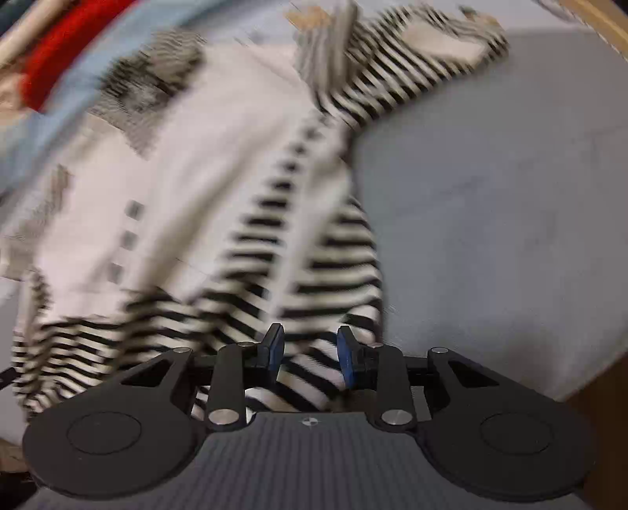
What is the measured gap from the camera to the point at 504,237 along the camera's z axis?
0.656 ft

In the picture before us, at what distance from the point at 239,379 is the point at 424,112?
0.915 ft

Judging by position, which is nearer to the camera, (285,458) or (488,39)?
(285,458)

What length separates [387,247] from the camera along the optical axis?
219mm

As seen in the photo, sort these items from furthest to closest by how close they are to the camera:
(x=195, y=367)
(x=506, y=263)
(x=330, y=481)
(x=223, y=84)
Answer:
(x=223, y=84), (x=506, y=263), (x=195, y=367), (x=330, y=481)

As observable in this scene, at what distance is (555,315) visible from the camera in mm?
173

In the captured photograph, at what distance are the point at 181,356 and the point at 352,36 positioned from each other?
38.8 cm

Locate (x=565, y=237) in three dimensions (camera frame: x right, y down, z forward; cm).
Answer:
(21.8, -2.3, 18.6)

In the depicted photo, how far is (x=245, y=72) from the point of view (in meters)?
0.319

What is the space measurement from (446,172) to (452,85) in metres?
0.122

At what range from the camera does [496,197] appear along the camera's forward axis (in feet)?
0.687

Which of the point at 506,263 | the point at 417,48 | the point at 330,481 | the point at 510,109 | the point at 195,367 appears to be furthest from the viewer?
the point at 417,48

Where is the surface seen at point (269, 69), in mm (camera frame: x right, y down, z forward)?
(-56, -245, 310)

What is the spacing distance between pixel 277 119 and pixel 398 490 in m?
0.305

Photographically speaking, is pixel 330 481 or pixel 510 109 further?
pixel 510 109

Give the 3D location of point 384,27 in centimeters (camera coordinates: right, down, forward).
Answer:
(9.6, -32.2, 29.6)

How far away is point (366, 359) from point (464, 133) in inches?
9.44

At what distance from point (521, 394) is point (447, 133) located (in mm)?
247

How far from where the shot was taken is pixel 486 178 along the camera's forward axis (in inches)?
8.48

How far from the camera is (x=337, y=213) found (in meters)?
0.224

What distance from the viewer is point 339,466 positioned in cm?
4.4

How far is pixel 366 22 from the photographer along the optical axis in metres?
0.306

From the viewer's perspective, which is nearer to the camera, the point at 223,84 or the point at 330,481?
the point at 330,481
